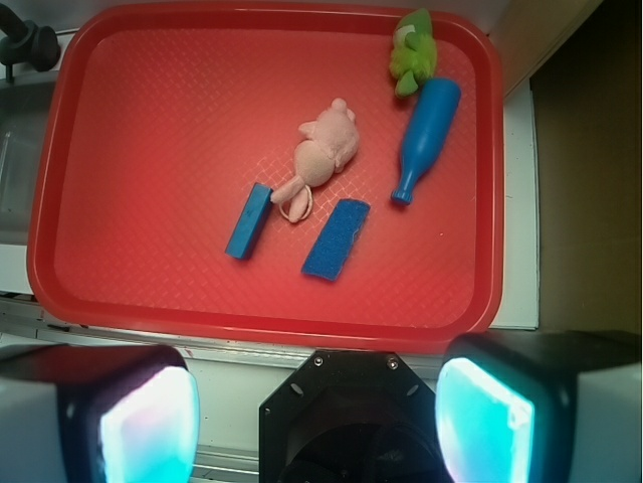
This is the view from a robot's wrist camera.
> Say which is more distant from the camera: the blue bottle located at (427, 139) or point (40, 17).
point (40, 17)
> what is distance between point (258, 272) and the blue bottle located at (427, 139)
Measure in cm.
about 17.7 cm
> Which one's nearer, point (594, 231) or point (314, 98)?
point (594, 231)
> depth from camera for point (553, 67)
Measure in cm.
about 26.5 cm
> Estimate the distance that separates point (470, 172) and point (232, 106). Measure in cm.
about 22.2 cm
